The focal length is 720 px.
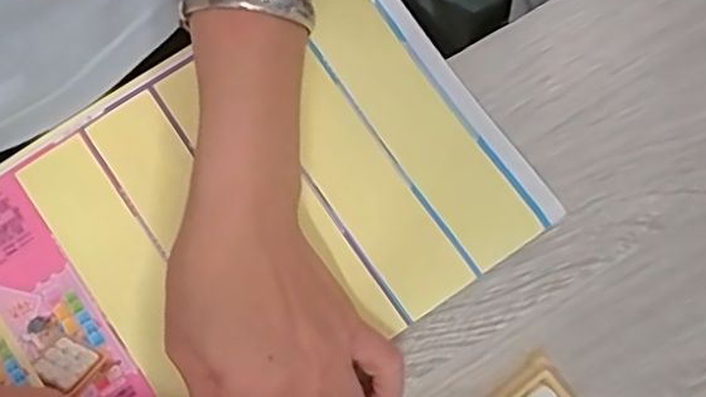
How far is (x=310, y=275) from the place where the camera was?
32.3 cm

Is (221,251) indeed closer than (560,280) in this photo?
Yes

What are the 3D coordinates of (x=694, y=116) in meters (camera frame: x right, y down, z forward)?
(0.173, -0.042, 0.385)

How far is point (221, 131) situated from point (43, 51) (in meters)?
0.091

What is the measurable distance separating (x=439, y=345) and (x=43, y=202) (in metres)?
0.206

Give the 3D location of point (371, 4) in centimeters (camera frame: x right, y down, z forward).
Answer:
(0.9, -10.1, 37.1)

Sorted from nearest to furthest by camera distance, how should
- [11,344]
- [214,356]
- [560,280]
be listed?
1. [214,356]
2. [11,344]
3. [560,280]

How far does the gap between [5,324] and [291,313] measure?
14.3 cm

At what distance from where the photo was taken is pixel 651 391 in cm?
37.1

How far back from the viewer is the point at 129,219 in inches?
13.49

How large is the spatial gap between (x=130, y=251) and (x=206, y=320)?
75mm

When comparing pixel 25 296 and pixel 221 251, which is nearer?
pixel 221 251

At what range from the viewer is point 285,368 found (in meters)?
0.296

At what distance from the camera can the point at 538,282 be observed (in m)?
0.368

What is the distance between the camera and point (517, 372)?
1.167 ft

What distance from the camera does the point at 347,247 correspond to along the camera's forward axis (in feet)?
1.165

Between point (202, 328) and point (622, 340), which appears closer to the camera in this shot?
point (202, 328)

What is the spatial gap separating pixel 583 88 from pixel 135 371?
0.265m

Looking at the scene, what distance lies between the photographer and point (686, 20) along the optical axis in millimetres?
391

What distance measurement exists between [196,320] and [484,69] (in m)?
0.208

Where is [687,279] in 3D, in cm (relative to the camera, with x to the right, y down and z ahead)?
(16.7, 4.1, 38.1)

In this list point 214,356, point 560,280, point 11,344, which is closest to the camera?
point 214,356

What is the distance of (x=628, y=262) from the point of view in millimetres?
377
